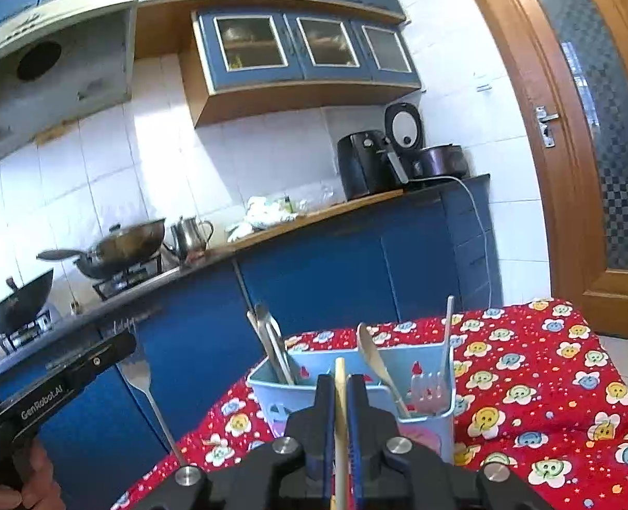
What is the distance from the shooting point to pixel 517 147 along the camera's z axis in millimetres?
1177

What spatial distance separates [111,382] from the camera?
1.980 ft

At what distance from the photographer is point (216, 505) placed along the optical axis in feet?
0.182

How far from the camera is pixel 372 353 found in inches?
10.73

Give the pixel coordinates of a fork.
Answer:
(146, 390)

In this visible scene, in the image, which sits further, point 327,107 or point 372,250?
point 327,107

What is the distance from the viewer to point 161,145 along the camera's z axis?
1143 mm

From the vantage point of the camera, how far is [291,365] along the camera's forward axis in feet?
1.080

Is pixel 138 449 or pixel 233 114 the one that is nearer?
pixel 138 449

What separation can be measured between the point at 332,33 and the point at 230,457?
1540 millimetres

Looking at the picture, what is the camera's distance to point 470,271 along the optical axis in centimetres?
129.6

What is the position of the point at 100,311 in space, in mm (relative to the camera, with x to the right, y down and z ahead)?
(-490, 108, 599)

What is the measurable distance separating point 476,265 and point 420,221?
43.4 centimetres

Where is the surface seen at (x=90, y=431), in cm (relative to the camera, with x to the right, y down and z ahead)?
(-57.5, 40.4, 55.4)

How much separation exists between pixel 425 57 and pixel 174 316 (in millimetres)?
1656

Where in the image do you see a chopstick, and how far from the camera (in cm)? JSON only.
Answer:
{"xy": [341, 488], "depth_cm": 8.8}

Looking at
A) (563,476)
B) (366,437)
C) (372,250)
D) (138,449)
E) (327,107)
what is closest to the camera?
(366,437)

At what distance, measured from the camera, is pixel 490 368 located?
0.338m

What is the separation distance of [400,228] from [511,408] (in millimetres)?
856
